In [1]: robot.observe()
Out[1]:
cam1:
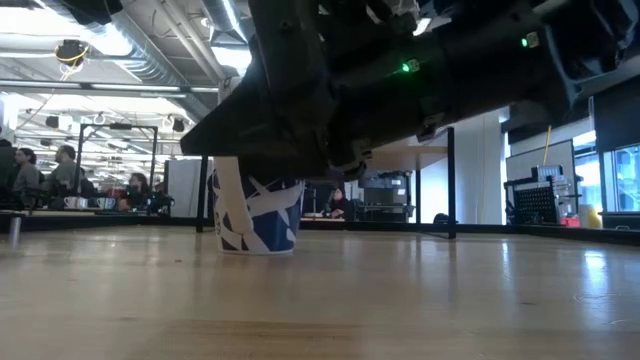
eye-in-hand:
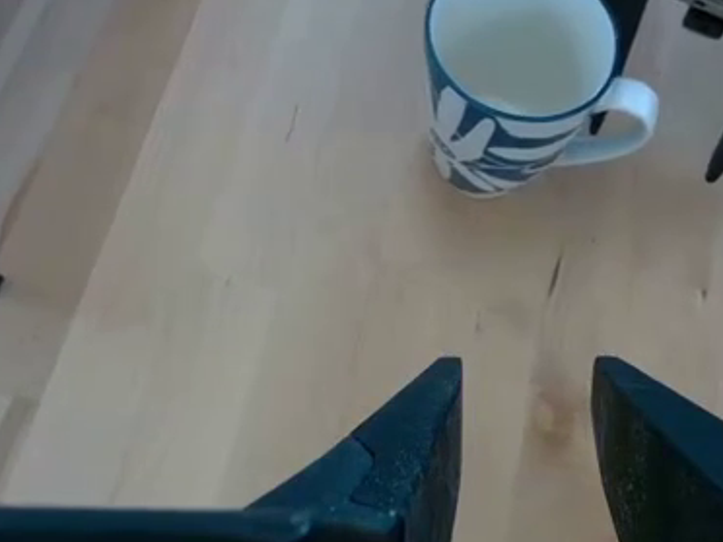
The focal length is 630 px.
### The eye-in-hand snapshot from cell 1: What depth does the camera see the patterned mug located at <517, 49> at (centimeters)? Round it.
Along the camera's viewing axis, the patterned mug located at <517, 49> is 29 centimeters out.

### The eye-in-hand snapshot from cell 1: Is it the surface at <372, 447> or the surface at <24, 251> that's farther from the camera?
When the surface at <372, 447> and the surface at <24, 251> are compared by camera distance, the farther is the surface at <24, 251>.

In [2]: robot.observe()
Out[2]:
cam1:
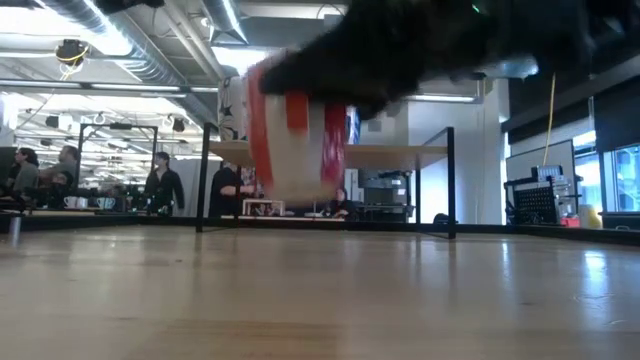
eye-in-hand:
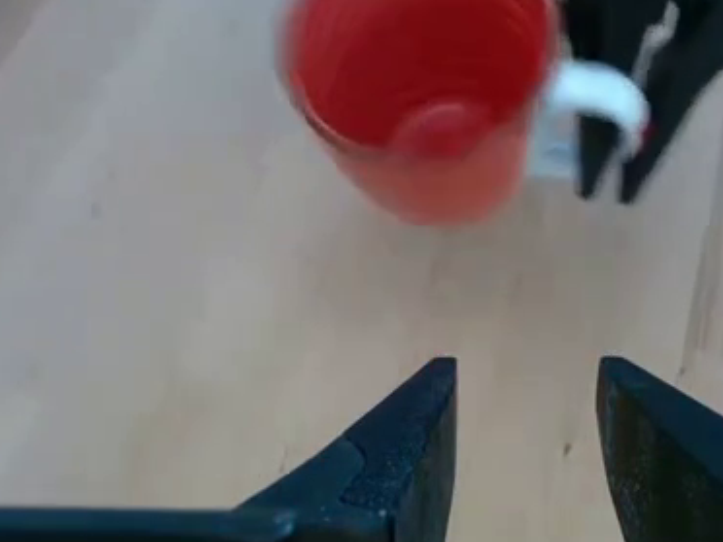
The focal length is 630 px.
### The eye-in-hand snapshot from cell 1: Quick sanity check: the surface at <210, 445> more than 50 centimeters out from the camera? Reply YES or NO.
NO

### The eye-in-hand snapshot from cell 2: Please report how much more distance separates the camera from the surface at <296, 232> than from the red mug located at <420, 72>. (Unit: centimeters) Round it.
Depth-wise, the surface at <296, 232> exceeds the red mug located at <420, 72> by 10 centimeters.

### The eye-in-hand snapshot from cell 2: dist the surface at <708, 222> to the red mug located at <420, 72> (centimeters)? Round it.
The real-world distance between the surface at <708, 222> and the red mug located at <420, 72> is approximately 21 centimeters.

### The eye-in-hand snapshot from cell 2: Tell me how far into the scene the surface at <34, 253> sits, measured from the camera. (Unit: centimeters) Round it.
Along the camera's viewing axis, the surface at <34, 253> is 32 centimeters out.

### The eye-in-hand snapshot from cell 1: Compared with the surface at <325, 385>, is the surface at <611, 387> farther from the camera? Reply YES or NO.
NO

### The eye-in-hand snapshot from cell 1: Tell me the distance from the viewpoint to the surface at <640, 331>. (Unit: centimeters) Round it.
Along the camera's viewing axis, the surface at <640, 331> is 33 centimeters out.

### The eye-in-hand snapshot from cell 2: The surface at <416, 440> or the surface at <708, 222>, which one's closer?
Depth-wise, of the surface at <708, 222> and the surface at <416, 440>, the nearer is the surface at <416, 440>.

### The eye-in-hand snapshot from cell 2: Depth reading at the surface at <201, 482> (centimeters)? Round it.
From the lens, the surface at <201, 482> is about 29 centimeters away.

